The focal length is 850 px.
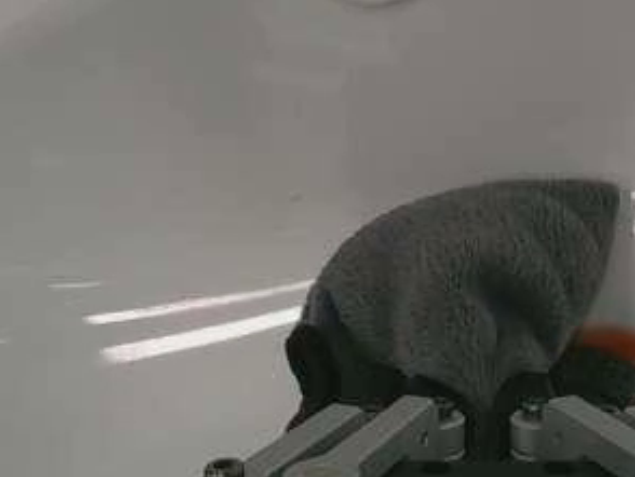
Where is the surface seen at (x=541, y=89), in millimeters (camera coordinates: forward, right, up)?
(202, 55, 37)

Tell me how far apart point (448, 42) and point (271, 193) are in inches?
2.88

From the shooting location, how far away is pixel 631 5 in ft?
0.602

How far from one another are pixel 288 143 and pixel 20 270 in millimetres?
111

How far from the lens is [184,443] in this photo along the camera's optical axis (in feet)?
0.913

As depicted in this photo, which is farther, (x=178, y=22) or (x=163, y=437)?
(x=163, y=437)

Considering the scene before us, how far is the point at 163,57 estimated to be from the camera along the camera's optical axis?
0.735 feet

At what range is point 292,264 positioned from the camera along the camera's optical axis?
260 millimetres

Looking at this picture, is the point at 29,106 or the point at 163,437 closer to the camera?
the point at 29,106

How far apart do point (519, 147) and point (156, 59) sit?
3.83 inches

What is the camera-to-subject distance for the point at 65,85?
0.235m

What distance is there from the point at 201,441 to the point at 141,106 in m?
0.107

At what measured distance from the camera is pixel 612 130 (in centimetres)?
20.3

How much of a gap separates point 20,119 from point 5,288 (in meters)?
0.074

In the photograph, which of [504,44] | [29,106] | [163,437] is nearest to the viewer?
[504,44]

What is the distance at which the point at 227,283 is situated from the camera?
0.897ft

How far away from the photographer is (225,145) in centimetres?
24.0

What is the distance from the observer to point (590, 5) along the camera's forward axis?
186mm

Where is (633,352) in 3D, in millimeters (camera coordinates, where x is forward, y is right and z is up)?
(208, 80, -29)

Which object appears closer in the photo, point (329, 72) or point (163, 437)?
point (329, 72)

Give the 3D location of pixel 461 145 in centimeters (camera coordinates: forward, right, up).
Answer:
(22.0, 3.8, 2.5)

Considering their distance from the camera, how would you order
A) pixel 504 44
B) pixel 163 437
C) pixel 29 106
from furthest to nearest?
pixel 163 437 → pixel 29 106 → pixel 504 44
